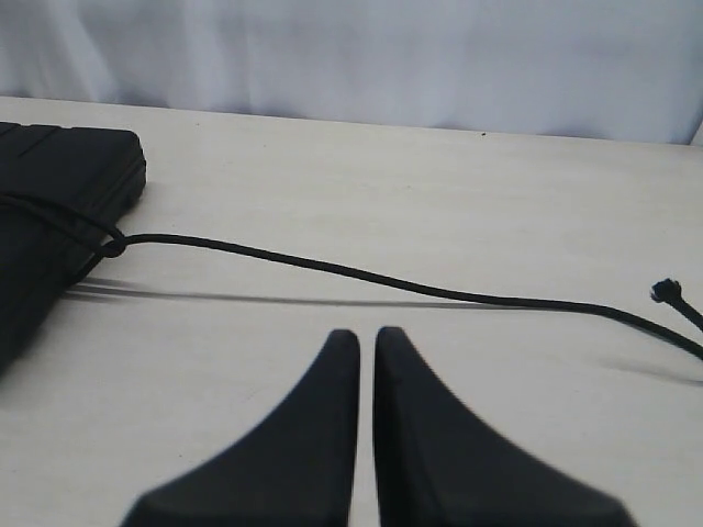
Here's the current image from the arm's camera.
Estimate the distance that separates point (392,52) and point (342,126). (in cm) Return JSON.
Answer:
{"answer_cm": 11.1}
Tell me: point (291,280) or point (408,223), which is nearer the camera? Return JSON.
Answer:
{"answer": "point (291,280)"}
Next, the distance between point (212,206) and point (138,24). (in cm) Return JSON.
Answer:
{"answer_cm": 30.3}
